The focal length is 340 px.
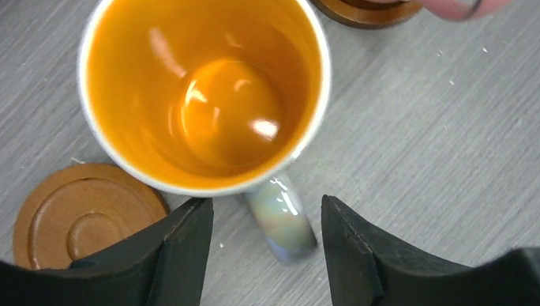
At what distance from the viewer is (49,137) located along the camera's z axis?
24.5cm

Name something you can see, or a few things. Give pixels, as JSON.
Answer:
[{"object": "white mug", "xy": [206, 86]}]

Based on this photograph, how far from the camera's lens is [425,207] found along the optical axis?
0.803 ft

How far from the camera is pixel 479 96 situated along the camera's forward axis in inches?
9.74

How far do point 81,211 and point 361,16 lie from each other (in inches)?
9.37

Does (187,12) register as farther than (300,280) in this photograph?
No

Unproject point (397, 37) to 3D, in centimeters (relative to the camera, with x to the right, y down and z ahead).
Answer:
(9.3, -8.4, 24.9)

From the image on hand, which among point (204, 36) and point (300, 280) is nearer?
point (204, 36)

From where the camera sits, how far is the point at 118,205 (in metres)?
0.236

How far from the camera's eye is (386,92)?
0.247 metres

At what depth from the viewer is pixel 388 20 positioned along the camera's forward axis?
24.0 centimetres

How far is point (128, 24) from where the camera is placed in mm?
123

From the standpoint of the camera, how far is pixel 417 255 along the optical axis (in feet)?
0.264

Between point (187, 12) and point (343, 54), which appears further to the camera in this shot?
point (343, 54)

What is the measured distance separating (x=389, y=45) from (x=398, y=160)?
0.083 metres

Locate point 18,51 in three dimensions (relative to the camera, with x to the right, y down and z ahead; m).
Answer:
(-0.182, -0.074, 0.246)

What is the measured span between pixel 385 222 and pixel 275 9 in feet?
0.577

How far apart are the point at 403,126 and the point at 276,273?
5.54 inches
